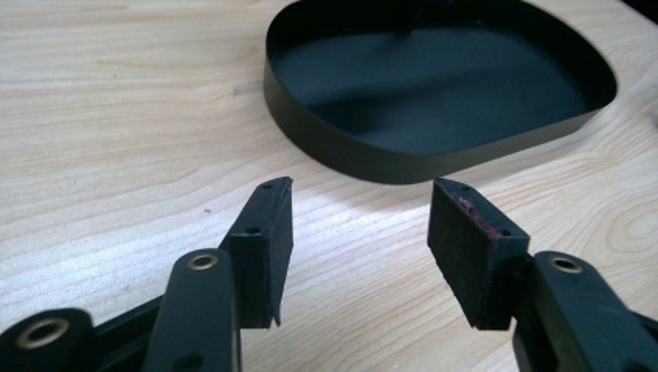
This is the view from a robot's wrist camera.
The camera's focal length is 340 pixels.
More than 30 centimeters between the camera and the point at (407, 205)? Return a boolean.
False
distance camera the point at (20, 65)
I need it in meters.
About 0.186 meters from the camera.
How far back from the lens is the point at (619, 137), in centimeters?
I'd estimate 28.1 centimeters.
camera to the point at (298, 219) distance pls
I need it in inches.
Roughly 6.8 inches from the viewpoint.
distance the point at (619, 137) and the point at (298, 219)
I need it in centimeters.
Looks like 28.8 centimeters.
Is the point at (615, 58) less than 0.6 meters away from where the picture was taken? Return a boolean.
True
